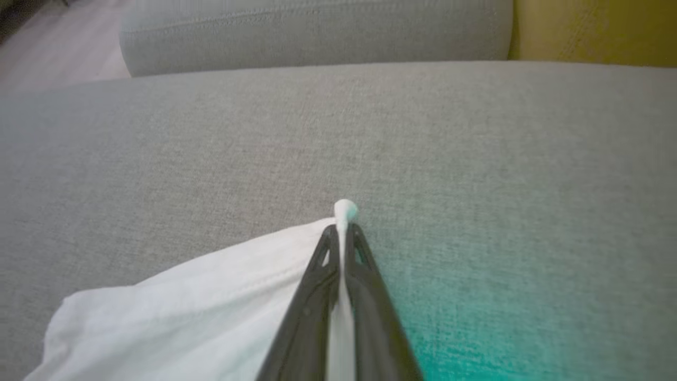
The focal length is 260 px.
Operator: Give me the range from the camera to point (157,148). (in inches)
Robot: 6.2 in
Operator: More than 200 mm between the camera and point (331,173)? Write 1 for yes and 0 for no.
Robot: 0
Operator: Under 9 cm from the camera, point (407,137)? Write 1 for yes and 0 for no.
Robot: 0
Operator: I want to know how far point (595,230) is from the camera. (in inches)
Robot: 3.7 in
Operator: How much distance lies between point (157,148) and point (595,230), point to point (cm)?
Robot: 22.4 cm
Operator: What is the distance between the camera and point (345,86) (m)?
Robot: 0.162 m
